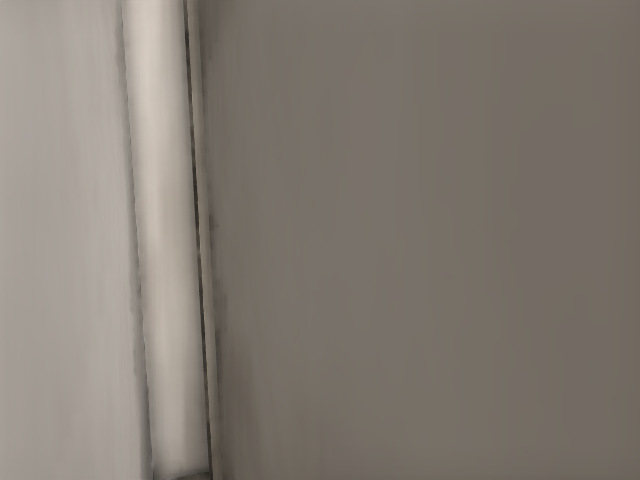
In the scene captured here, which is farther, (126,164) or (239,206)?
(126,164)

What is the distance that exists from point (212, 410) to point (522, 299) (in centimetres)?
107.0

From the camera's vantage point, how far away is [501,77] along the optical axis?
167mm

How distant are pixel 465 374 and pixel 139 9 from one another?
112.5cm

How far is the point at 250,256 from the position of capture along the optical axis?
0.637 m

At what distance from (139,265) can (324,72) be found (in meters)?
0.929

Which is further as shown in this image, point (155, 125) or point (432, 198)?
point (155, 125)

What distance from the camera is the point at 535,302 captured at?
15.8 centimetres

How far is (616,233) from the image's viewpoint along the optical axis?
129 mm

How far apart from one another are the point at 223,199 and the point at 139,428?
1.139 feet

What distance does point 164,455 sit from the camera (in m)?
1.225

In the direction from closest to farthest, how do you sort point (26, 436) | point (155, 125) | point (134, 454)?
point (26, 436)
point (134, 454)
point (155, 125)

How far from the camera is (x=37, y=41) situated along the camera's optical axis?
210 mm

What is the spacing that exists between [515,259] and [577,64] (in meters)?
0.057

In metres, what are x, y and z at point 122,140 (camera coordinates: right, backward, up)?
(-0.287, -0.812, 0.145)

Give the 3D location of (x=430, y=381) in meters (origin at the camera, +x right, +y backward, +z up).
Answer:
(0.044, -0.224, -0.057)

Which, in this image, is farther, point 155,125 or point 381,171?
point 155,125

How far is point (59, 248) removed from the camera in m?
0.229

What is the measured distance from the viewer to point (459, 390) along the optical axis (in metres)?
0.202

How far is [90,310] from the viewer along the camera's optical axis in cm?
31.6

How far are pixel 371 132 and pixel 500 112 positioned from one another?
0.104m

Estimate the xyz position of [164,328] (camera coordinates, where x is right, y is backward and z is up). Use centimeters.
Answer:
(-33.3, -119.5, -18.9)

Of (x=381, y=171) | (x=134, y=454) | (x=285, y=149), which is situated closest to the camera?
(x=381, y=171)
